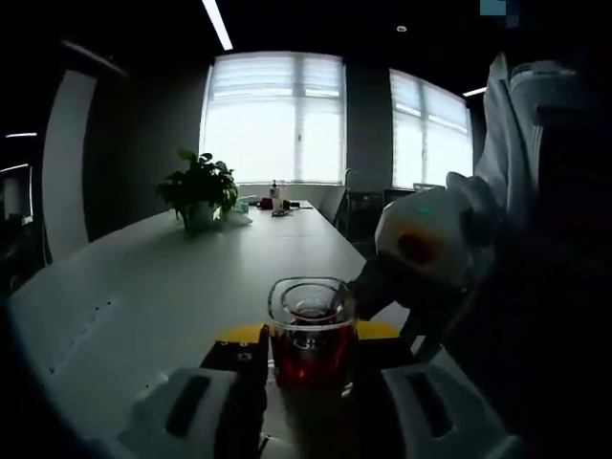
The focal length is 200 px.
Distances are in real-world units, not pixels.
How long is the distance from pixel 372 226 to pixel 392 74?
2272 mm

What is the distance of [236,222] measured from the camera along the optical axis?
88.8 centimetres

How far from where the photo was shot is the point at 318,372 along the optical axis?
0.079 meters

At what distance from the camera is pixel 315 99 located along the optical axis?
213.3 centimetres

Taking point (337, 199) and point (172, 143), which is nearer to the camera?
point (337, 199)

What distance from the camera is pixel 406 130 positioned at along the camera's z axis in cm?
232.5

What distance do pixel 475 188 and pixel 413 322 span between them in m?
0.111

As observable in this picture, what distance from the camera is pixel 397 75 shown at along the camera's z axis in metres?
2.096

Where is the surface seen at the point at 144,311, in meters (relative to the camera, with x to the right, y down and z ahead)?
(-0.299, 0.148, 0.251)

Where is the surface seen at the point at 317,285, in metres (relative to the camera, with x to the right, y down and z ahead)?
(0.004, 0.025, 0.088)

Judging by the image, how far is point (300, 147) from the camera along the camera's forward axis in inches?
89.19

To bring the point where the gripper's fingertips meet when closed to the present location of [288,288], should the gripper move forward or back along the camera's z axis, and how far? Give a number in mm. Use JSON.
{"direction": "back", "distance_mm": 37}

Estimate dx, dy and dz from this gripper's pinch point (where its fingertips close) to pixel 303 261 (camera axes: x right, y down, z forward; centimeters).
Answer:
(-1.3, 3.3, 39.9)

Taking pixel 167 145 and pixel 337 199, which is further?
pixel 167 145

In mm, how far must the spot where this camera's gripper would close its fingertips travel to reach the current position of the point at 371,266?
73

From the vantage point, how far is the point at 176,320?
252 mm

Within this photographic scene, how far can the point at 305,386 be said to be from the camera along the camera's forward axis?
0.264 feet

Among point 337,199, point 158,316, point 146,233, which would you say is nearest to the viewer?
point 158,316

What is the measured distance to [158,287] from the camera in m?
0.333

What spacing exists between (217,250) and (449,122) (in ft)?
11.854

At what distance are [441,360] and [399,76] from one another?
3292 mm

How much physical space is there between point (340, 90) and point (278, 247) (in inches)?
96.14

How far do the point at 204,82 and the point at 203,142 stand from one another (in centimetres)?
87.4

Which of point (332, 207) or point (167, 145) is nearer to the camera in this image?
point (332, 207)

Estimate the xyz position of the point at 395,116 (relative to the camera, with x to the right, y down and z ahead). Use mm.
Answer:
(1175, -1548, 2259)

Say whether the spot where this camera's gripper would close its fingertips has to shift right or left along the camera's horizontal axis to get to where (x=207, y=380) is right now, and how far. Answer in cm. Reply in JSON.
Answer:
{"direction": "left", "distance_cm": 3.3}

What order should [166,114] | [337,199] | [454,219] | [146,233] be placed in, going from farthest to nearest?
[166,114]
[337,199]
[146,233]
[454,219]
